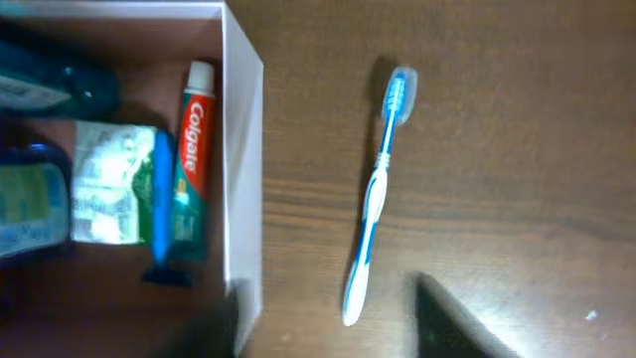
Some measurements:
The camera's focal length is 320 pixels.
Along the viewing direction, how far away is the box wall at x=243, y=149? Use a full sentence. The box wall at x=243, y=149 is at a depth of 7.5 inches.
Estimate the distance from the camera to point x=505, y=51. Use a full sentence. The camera is separated from point x=505, y=51 by 9.4 inches.
Depth reading at the toothbrush at x=376, y=194? Use a full sentence. The depth at the toothbrush at x=376, y=194 is 9.4 inches.
Guess how far point x=367, y=84 is from the lens. Use a full sentence. In this image, the depth of point x=367, y=84 is roughly 9.6 inches.
